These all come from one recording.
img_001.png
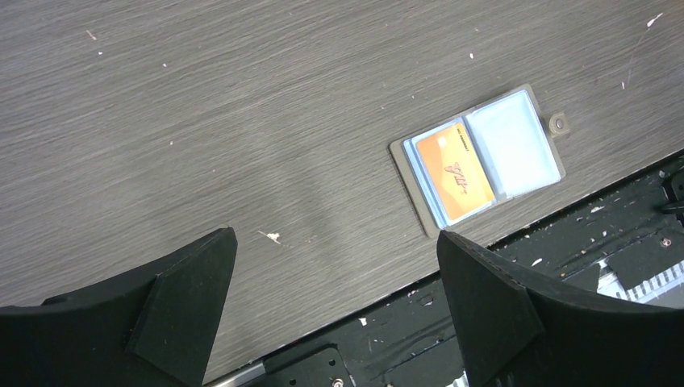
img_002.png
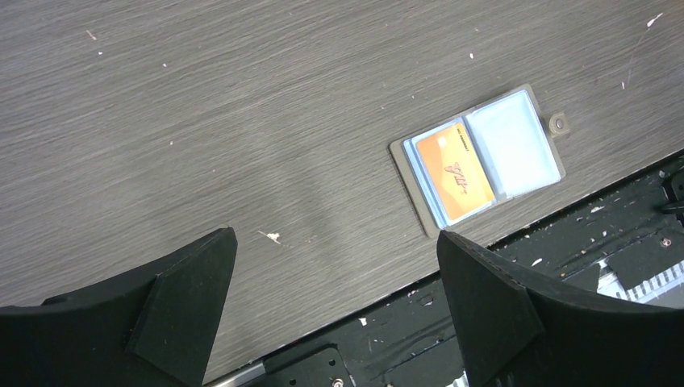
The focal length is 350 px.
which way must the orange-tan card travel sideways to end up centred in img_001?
Left.
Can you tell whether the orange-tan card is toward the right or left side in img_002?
Right.
